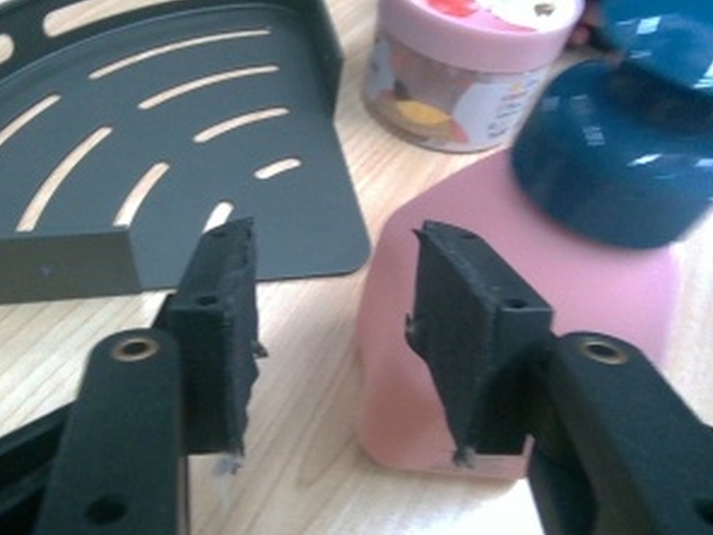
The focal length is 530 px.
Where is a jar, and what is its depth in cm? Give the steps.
Pixel: (478, 15)
Edge pixels: (376, 35), (547, 65)
Size in pixels = √((547 - 376)² + (65 - 35)²) = 174 px
True size ≈ 8.2 cm
Depth = focal length × true size / size in pixels = 530 × 8.2 / 174 = 25.0 cm
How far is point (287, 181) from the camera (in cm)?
25.6
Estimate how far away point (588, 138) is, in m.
0.103
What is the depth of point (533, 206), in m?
0.108
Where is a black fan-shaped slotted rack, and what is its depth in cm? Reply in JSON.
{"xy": [162, 107], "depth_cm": 28.4}
